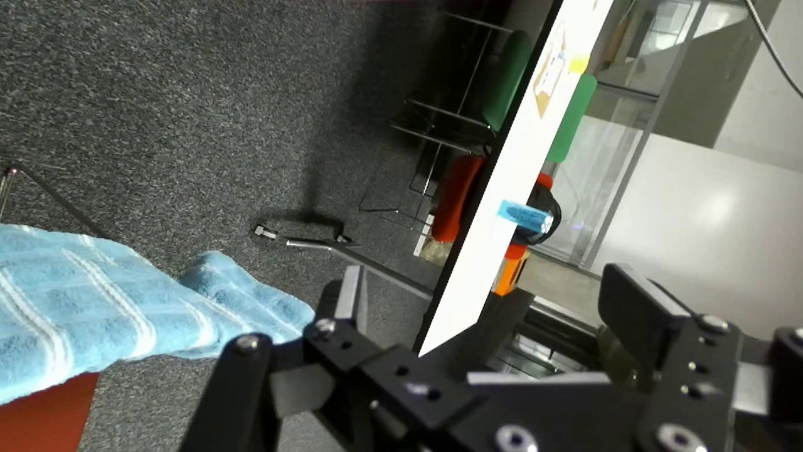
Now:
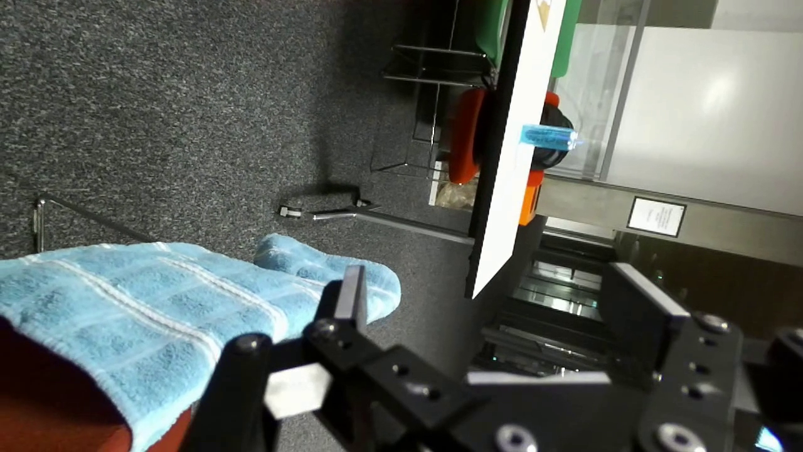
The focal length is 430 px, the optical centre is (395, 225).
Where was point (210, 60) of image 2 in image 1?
[219, 76]
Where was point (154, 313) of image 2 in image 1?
[24, 302]
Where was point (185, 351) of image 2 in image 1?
[25, 346]
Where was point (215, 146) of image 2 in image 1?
[204, 155]
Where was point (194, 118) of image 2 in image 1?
[190, 125]
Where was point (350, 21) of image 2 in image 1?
[368, 68]
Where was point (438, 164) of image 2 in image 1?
[430, 218]
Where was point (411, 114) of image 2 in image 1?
[411, 165]
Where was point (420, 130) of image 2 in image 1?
[417, 182]
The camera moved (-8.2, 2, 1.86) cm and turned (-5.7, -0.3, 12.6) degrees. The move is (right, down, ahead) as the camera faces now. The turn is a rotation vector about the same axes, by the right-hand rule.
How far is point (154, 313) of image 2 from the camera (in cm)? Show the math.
Same point in image 1: (24, 302)
Lens distortion: small
With the camera's turn undone = (24, 302) rotated by (5.7, 0.3, -12.6) degrees = (56, 335)
Shift in x = 56 - 154 = -98 px
Pixels from centre = 56 - 395 = -339 px
Depth = (focal length * move right - pixels from centre * move ahead) / shift = (430 * (-8.2) - (-339) * 1.86) / (-98) = (-3526 - (-630.54)) / (-98) = -2895.46 / (-98) = 29.5 cm
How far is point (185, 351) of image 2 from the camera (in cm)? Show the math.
Same point in image 1: (25, 346)
Lens distortion: small
With the camera's turn undone = (25, 346) rotated by (5.7, 0.3, -12.6) degrees = (70, 375)
Shift in x = 70 - 185 = -115 px
Pixels from centre = 70 - 395 = -325 px
Depth = (focal length * move right - pixels from centre * move ahead) / shift = (430 * (-8.2) - (-325) * 1.86) / (-115) = (-3526 - (-604.5)) / (-115) = -2921.5 / (-115) = 25.4 cm
